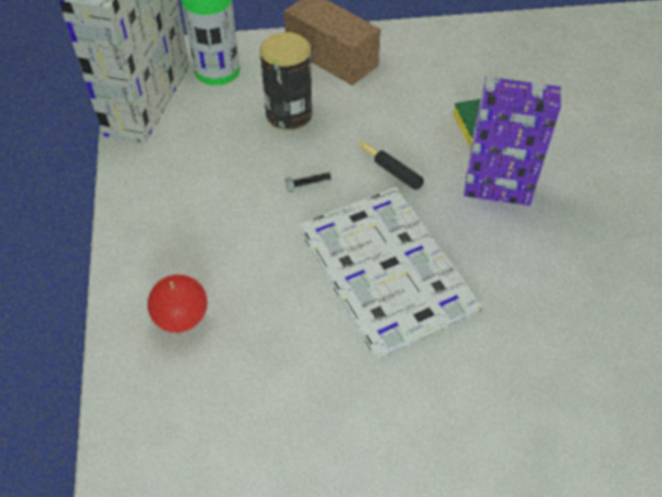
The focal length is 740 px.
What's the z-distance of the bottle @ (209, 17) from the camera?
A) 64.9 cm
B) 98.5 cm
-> B) 98.5 cm
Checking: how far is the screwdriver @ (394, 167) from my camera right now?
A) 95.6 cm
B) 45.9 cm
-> A) 95.6 cm
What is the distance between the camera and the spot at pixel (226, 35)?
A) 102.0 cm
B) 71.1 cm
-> A) 102.0 cm
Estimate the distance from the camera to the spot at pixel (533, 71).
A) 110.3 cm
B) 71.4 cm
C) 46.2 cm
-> A) 110.3 cm
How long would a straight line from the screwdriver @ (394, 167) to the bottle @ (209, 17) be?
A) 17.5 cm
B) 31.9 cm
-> B) 31.9 cm
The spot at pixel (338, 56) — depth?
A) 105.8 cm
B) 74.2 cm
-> A) 105.8 cm
